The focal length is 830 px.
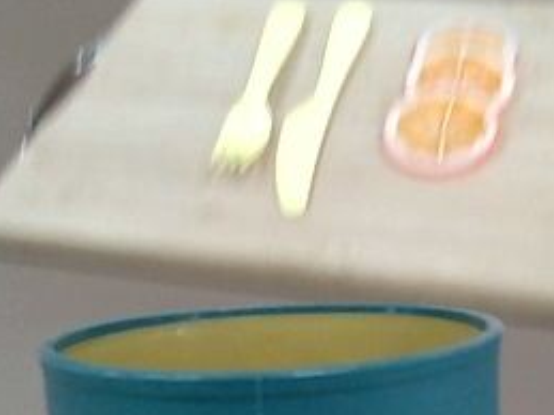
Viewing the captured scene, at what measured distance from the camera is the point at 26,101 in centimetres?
52.5

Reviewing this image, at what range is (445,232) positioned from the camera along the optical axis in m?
0.37

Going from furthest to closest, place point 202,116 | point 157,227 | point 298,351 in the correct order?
point 202,116 > point 157,227 > point 298,351

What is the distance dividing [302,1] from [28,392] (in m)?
0.30

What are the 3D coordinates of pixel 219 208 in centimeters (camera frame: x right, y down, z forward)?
(-2.7, 0.1, 40.2)

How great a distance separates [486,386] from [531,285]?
23.6 centimetres

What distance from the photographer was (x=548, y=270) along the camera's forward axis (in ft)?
1.12

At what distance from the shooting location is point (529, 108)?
16.70 inches

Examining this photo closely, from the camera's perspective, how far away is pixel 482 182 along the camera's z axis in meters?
0.39

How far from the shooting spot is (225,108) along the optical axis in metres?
0.46

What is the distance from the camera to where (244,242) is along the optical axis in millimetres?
382

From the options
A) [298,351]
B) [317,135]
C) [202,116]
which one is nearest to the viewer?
[298,351]

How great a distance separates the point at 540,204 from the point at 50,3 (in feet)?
1.30

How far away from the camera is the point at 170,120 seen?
46.0cm

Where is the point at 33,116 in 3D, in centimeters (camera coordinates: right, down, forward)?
(-14.3, -5.2, 51.1)

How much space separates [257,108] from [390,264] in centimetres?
12.8

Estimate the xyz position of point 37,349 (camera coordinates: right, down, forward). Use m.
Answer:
(-0.106, 0.064, 0.373)

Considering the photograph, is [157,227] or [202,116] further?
[202,116]

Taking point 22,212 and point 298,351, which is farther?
point 22,212

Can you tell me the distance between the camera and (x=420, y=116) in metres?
0.42

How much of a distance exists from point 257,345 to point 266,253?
8.16 inches

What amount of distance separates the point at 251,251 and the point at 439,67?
0.15 meters
